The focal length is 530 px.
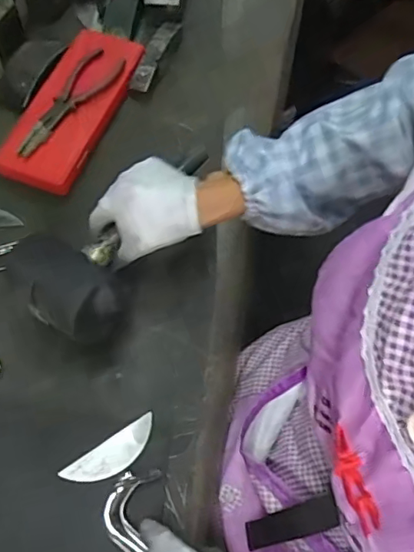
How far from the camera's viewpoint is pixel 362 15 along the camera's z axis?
5.966 feet

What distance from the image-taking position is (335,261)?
32.3cm

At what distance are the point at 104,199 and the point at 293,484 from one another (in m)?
0.30

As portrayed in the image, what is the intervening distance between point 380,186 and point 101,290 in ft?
0.87

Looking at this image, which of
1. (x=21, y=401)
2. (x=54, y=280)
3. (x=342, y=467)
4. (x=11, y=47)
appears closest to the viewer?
(x=342, y=467)

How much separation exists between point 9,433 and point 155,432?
0.14 meters

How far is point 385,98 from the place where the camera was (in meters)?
0.46

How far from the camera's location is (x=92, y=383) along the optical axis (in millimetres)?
528

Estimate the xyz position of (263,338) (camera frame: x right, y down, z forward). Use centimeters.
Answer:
(6.6, 7.5, 63.7)

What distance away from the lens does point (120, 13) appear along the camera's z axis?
2.517 ft

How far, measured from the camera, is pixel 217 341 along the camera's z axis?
56.3 centimetres

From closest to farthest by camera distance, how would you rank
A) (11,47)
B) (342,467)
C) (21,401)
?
(342,467) → (21,401) → (11,47)

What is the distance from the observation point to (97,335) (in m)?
0.48

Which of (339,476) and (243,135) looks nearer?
(339,476)

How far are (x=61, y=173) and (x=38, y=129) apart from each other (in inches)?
2.36

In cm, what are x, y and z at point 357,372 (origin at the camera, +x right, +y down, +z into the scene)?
(7.4, 4.8, 26.8)

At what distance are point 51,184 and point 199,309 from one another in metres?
0.24

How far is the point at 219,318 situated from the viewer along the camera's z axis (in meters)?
0.57

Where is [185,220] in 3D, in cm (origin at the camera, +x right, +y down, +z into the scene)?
(-2.0, -5.0, 48.6)

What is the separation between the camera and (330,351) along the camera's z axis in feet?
1.10

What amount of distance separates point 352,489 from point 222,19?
757 mm

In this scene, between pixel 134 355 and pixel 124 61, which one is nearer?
pixel 134 355

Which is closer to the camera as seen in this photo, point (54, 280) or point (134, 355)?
point (54, 280)
